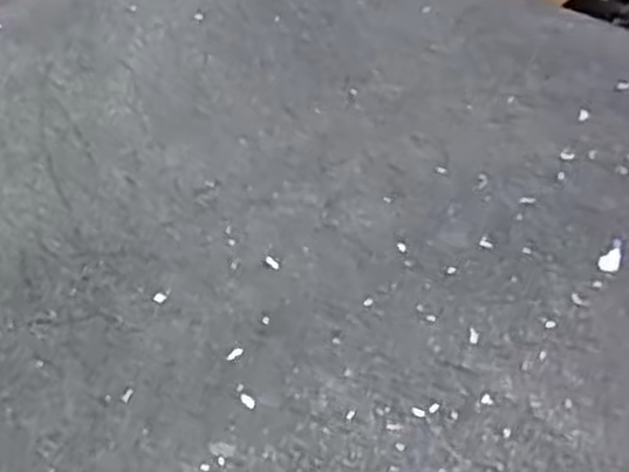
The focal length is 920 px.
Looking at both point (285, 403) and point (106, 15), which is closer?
point (285, 403)

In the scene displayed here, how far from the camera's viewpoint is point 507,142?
737mm

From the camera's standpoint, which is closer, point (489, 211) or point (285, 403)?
point (285, 403)

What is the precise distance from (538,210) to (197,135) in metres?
0.262

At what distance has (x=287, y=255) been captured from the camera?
610mm

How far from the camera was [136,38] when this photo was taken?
0.831 metres

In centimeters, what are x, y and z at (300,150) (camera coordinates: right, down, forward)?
(-1.1, -6.6, 71.0)

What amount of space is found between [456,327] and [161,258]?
0.636ft

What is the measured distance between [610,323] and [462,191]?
0.497ft

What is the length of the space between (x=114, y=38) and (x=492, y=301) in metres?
0.438

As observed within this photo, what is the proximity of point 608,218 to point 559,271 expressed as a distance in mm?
75

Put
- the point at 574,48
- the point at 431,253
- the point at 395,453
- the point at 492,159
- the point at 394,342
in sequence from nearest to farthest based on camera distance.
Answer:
1. the point at 395,453
2. the point at 394,342
3. the point at 431,253
4. the point at 492,159
5. the point at 574,48

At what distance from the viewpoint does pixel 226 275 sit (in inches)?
23.37

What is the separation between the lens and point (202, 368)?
1.739ft

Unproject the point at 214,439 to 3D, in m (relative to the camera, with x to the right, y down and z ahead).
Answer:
(-0.053, 0.108, 0.490)

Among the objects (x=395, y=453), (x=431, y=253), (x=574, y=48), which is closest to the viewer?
(x=395, y=453)

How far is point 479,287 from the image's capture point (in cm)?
60.1

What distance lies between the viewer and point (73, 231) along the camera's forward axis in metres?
0.619

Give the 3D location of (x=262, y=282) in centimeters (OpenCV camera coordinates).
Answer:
(-3.4, 3.0, 59.0)

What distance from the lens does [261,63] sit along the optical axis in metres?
0.814

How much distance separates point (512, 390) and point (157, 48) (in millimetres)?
459

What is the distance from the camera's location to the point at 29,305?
0.563m

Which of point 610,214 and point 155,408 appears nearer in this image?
point 155,408
